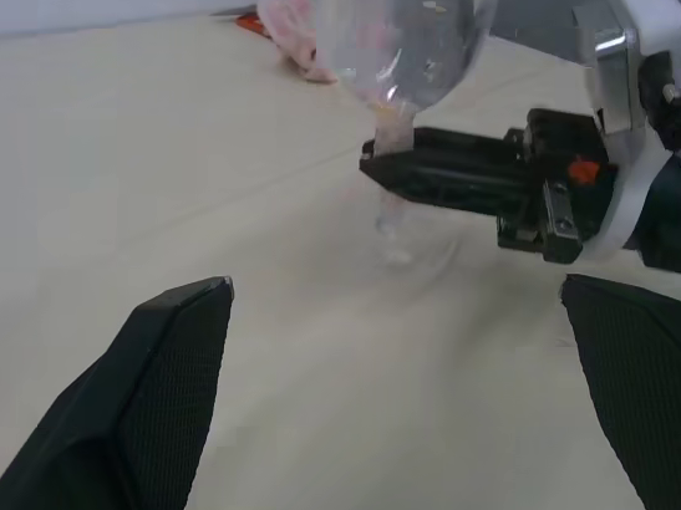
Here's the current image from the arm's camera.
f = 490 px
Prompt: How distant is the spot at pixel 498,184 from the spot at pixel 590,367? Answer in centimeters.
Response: 12.6cm

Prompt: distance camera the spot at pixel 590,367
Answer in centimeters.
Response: 9.2cm

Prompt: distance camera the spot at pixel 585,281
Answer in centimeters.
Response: 9.5cm

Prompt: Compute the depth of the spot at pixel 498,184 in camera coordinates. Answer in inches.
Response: 8.1in

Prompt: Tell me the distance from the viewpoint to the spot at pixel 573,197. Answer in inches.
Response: 7.8in

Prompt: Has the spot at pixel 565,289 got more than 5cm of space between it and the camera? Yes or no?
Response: yes

